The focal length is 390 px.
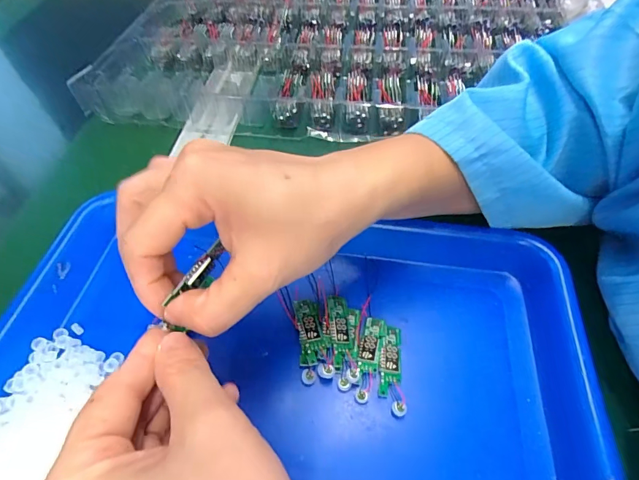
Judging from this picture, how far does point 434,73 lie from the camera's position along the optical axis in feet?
1.305

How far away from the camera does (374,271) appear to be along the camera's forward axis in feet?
0.898

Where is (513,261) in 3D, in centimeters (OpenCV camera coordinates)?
(12.9, 1.4, 26.0)

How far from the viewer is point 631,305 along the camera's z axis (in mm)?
204

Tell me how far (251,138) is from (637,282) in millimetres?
303

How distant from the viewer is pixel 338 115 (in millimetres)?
360

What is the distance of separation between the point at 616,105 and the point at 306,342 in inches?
8.58

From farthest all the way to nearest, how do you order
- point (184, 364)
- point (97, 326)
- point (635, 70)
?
point (97, 326) → point (635, 70) → point (184, 364)

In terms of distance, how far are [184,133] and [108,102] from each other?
77 millimetres

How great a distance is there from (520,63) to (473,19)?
0.240 meters

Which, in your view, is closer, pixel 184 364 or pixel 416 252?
pixel 184 364

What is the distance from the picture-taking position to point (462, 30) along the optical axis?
448mm

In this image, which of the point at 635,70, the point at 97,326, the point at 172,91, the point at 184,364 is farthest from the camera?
the point at 172,91

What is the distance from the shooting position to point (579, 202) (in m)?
0.242

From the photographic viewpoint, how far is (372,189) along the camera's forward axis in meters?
0.186

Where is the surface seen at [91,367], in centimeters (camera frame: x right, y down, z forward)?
(-13.2, 7.4, 22.7)

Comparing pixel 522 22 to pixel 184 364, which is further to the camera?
pixel 522 22

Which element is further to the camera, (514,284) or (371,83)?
(371,83)

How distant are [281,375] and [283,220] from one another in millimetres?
122

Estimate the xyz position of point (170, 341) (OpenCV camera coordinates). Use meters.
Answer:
(-0.062, 0.042, 0.163)

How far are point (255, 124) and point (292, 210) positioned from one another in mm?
236

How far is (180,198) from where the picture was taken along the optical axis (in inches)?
5.95

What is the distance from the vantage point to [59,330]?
0.246 m
